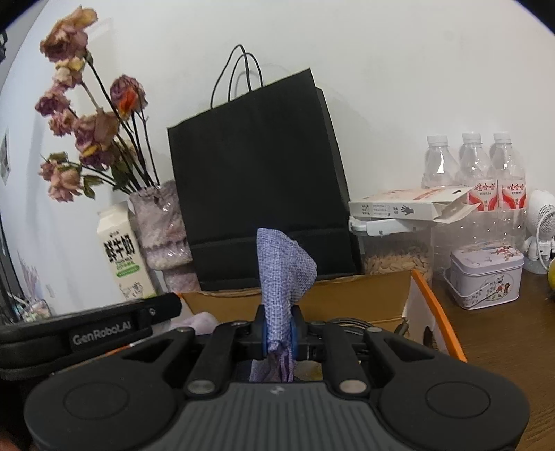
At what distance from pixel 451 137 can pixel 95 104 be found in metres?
0.853

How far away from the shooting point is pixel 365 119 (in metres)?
0.354

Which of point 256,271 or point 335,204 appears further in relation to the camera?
point 256,271

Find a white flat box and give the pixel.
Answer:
(409,206)

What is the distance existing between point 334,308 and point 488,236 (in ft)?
0.881

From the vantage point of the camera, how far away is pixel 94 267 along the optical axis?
2.450 ft

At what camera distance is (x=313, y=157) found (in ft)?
0.952

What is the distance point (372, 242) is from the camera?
322 mm

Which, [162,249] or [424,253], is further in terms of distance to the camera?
[162,249]

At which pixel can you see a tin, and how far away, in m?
[486,278], 0.243 m

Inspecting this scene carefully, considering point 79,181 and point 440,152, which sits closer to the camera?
point 440,152

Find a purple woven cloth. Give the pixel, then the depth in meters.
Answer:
(283,269), 0.126 meters

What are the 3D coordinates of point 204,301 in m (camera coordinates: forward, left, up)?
(0.361, 0.108, -0.075)

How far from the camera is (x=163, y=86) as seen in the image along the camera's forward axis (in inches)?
17.20

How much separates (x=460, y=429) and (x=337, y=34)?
1.594ft

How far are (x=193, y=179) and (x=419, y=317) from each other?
13.97 inches

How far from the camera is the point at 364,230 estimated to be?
0.305 metres

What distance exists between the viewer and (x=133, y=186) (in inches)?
16.18

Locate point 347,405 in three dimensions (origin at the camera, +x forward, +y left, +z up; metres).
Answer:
(0.048, -0.015, -0.034)

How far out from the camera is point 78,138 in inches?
11.15
